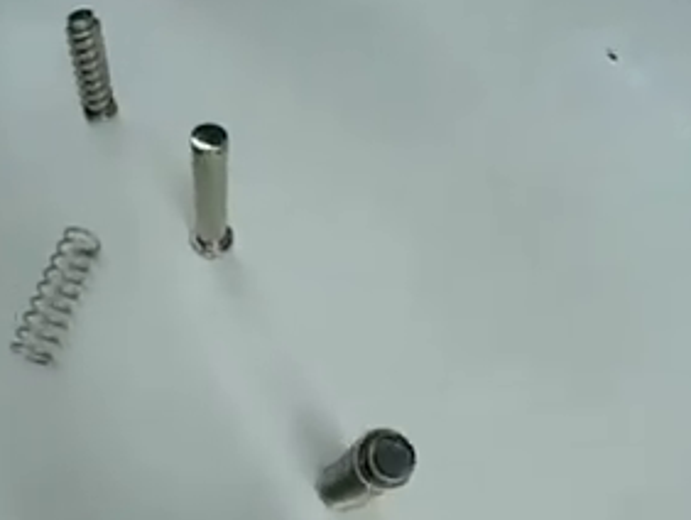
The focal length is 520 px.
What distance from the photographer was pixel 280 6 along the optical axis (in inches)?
11.93

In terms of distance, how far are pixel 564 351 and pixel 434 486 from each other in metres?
0.085

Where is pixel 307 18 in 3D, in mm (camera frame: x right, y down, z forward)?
(-16, -151, 299)

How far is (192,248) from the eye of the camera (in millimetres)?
195

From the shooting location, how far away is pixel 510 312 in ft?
0.692

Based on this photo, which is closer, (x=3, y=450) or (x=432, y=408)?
(x=3, y=450)

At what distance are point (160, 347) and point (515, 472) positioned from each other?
0.138 metres

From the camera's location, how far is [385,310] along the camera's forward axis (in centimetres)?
19.8

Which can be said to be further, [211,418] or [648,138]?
[648,138]

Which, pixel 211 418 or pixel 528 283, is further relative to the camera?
pixel 528 283

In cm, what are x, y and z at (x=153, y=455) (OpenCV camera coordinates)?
(-6.1, 6.2, 15.1)

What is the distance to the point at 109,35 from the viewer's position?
0.263 meters

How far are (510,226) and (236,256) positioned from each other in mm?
127

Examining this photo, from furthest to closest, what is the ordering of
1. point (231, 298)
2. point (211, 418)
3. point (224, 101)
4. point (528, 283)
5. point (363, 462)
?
point (224, 101), point (528, 283), point (231, 298), point (211, 418), point (363, 462)

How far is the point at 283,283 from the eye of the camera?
0.195 m

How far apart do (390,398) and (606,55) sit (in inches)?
14.45

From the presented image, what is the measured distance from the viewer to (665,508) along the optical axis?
18.0 cm

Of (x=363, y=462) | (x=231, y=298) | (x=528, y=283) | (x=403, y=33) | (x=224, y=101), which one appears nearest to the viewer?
(x=363, y=462)

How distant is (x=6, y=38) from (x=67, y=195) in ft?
0.511

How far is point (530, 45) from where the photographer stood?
0.344m

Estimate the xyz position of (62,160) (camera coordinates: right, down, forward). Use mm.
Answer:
(-124, -50, 208)

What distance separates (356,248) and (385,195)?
34 millimetres

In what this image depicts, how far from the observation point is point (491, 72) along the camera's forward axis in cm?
30.7
